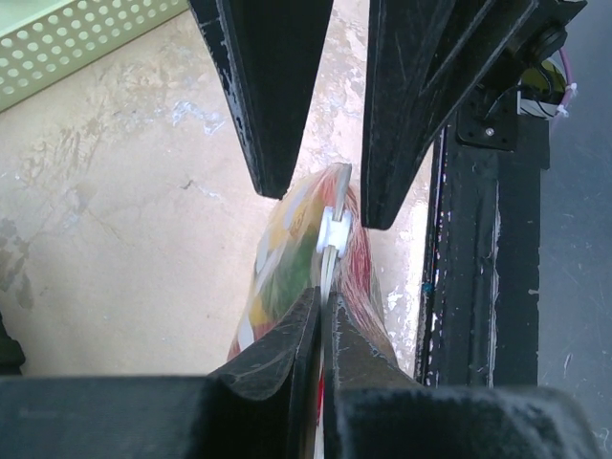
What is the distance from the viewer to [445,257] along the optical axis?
42.2 cm

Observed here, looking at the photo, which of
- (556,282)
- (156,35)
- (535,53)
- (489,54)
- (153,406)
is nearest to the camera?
(153,406)

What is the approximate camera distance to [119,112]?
1.515ft

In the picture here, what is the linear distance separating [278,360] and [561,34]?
1.353 feet

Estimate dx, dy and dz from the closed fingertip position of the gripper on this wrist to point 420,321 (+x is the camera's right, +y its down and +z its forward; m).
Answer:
(0.108, 0.068, 0.258)

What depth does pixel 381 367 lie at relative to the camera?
8.2 centimetres

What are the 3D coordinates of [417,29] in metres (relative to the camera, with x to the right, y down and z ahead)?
(0.021, -0.038, 0.077)

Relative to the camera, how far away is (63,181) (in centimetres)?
43.8

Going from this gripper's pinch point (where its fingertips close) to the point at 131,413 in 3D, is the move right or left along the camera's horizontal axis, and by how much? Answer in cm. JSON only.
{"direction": "left", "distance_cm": 2.1}

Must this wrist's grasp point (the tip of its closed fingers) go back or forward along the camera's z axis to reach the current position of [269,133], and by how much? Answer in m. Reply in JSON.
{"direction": "back", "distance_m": 0.032}

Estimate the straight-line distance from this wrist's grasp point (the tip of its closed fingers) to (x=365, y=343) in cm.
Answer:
5.3

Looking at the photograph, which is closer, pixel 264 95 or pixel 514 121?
pixel 264 95

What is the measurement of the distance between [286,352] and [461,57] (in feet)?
0.282

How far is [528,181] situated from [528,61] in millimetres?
129

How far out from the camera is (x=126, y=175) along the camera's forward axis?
441 mm

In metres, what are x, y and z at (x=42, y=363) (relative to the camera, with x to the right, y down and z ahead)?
(-0.234, 0.120, 0.388)

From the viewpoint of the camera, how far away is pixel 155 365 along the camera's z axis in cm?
39.0

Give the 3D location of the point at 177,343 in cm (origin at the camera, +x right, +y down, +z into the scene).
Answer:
(-11.9, 10.6, 39.6)

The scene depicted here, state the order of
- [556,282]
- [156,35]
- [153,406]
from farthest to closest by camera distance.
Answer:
[156,35] > [556,282] > [153,406]

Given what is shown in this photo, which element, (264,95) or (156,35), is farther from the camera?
(156,35)

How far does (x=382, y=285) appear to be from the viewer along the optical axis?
1.363 ft

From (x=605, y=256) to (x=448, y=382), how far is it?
0.227 meters

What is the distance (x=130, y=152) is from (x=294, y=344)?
1.345 ft

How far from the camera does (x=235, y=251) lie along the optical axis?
42.2 cm

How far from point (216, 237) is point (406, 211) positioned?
20.1 centimetres

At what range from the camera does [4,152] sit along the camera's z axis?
0.444 m

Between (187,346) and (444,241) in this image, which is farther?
(444,241)
